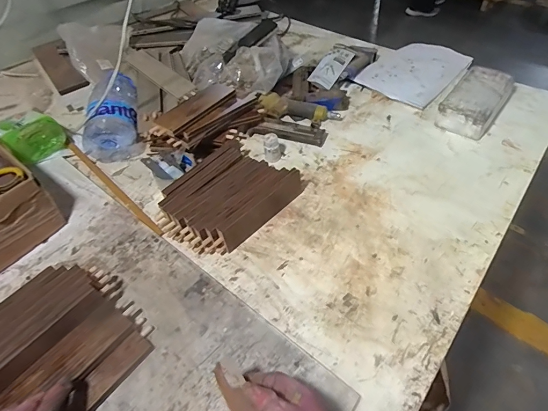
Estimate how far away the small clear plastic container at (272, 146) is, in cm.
77.0
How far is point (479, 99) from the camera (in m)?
0.793
